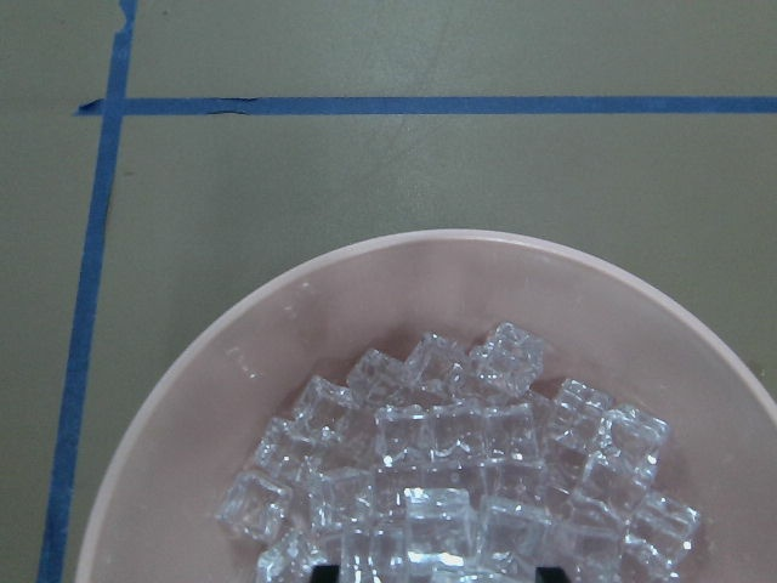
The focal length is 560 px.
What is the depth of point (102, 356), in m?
0.26
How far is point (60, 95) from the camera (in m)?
0.29
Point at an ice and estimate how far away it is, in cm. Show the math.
Pixel: (255, 507)
Opposite edges: (227, 493), (283, 521)
Size in pixels = √((283 − 227)² + (521 − 493)²) = 63 px
Physical size ≈ 2.3 cm
Depth = focal length × physical size / size in pixels = 560 × 2.3 / 63 = 20.4 cm
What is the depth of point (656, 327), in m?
0.17
